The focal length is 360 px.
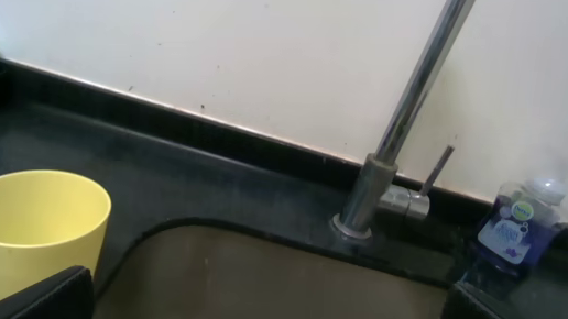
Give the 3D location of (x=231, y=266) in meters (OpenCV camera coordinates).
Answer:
(-0.060, 0.123, 0.407)

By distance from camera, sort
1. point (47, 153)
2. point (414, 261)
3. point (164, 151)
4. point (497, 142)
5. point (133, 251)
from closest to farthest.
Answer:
point (133, 251), point (47, 153), point (414, 261), point (164, 151), point (497, 142)

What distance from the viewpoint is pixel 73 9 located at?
459mm

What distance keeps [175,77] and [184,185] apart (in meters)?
0.161

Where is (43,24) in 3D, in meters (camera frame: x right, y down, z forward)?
(-0.319, -0.179, 0.466)

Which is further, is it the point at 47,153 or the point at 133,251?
the point at 47,153

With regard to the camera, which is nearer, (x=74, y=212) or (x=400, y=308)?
(x=74, y=212)

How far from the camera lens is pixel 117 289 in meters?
0.295

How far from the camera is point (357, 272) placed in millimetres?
417

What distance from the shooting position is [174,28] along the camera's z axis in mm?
467

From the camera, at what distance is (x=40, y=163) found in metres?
0.382

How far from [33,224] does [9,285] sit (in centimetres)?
5.9

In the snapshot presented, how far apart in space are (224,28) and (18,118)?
29.0cm

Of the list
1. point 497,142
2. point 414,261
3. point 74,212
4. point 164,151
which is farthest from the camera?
point 497,142

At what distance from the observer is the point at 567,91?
0.504 metres

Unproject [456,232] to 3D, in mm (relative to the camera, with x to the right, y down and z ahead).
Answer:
(259, 111, 549)

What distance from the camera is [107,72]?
491 mm

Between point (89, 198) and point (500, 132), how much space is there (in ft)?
1.746

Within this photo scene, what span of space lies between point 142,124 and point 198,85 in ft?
0.320

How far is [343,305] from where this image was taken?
0.431m

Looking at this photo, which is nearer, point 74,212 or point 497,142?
point 74,212

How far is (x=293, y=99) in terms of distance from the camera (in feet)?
1.657

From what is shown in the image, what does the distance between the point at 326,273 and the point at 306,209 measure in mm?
87
